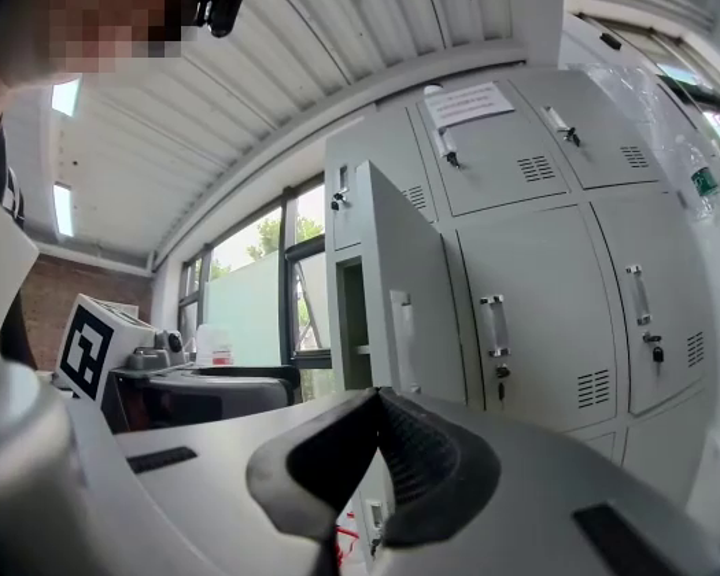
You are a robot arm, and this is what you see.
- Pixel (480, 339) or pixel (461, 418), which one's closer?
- Between pixel (480, 339) and pixel (461, 418), the nearer to the camera turns out to be pixel (461, 418).
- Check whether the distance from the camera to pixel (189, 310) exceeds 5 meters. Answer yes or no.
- No
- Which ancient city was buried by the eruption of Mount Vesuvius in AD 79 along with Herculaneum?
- Pompeii
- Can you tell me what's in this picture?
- A wide-angle view over a gripper with black fingers shows a bank of grey metal lockers with keys in their locks, one door standing open, beside windows in a room with a ribbed white ceiling.
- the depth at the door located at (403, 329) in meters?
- The door located at (403, 329) has a depth from the camera of 0.19 meters.
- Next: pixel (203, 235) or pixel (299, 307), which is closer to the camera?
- Between pixel (203, 235) and pixel (299, 307), the lens is nearest to pixel (299, 307).
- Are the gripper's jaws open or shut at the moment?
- The gripper looks closed, with its black fingertips meeting at the front.
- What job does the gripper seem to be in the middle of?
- Opening or closing a locker door
